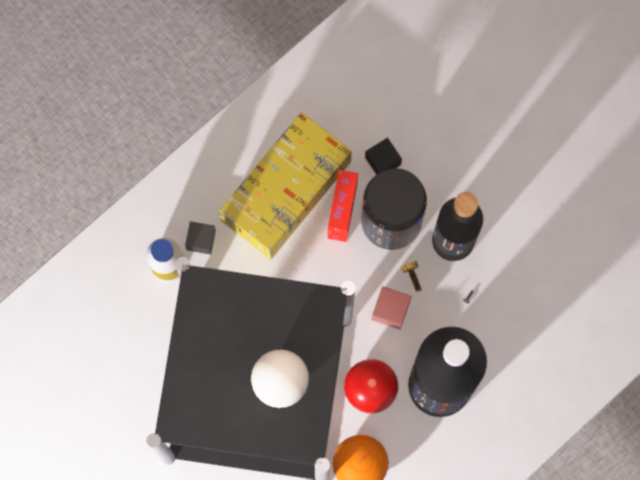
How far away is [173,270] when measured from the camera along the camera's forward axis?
2.517 metres

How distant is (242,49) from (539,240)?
107.9cm

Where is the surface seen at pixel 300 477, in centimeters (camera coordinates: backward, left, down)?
(-252.1, 2.6, 32.2)

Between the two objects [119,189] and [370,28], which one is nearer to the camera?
[370,28]

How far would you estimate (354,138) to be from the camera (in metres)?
2.627

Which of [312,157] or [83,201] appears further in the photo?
[83,201]

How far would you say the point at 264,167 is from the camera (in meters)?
2.549

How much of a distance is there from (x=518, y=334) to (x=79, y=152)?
1.188 metres

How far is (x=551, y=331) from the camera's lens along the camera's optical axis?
2.570 metres

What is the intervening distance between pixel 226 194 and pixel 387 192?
26.7 centimetres

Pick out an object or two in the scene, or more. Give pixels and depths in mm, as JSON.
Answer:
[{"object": "ball", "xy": [280, 378], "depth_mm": 2239}, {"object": "bottle", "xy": [164, 259], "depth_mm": 2477}]

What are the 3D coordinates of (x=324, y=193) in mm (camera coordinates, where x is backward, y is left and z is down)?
(-2601, -6, -65)

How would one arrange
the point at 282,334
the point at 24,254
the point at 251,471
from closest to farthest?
the point at 282,334
the point at 251,471
the point at 24,254

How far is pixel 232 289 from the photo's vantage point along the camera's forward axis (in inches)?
91.83

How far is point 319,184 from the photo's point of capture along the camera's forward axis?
2.544 m

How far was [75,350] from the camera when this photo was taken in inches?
100.94

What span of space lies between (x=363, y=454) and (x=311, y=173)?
1.279 ft

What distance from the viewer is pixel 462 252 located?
2535 millimetres
